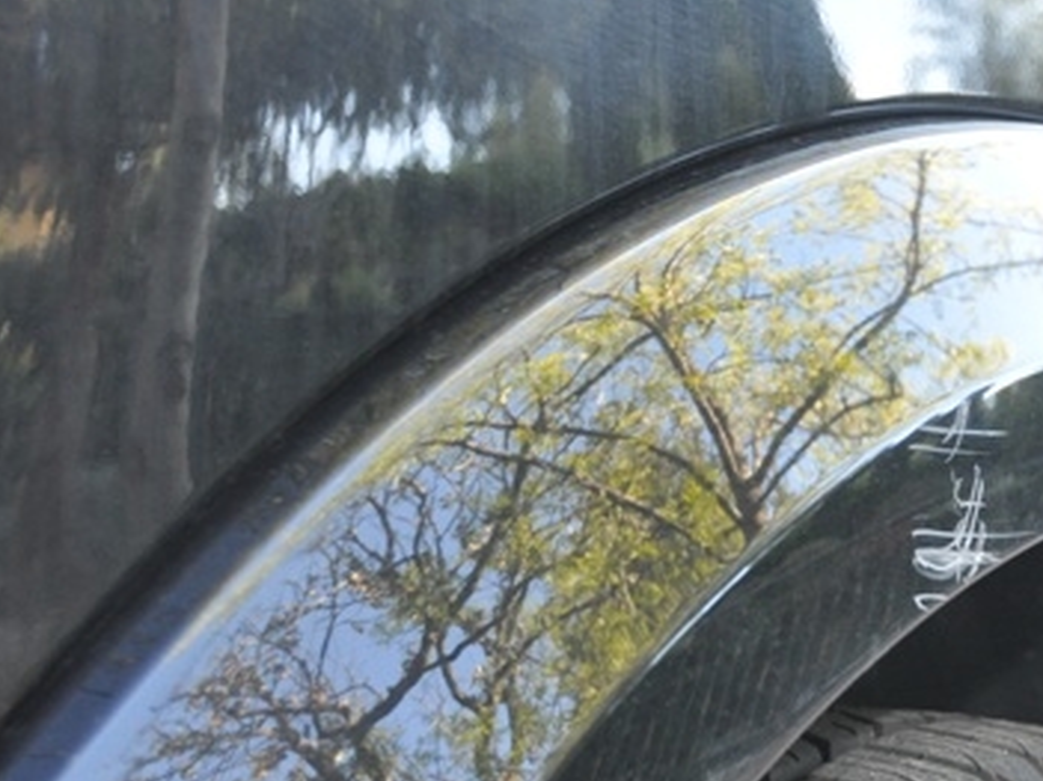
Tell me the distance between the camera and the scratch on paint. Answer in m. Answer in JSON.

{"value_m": 1.58}

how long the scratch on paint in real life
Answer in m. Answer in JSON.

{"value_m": 0.10}

